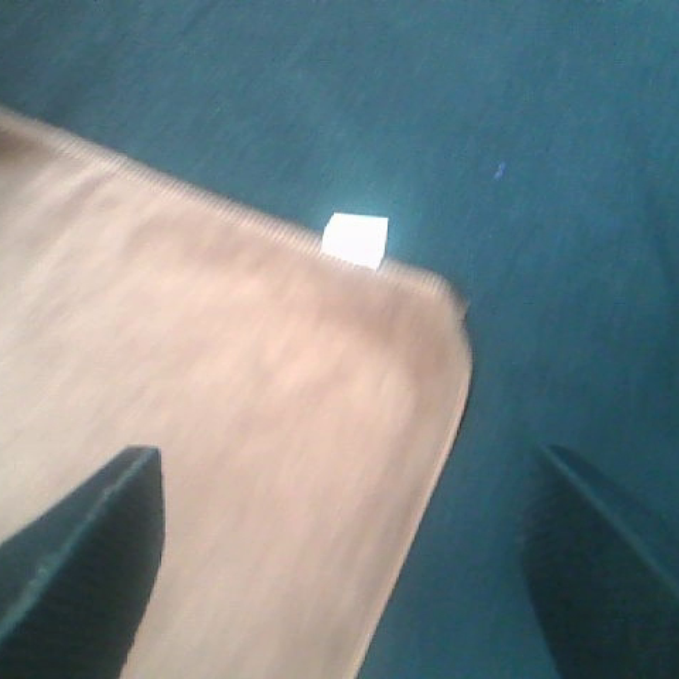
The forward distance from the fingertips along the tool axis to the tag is 8.3 inches.
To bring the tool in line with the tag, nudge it right.
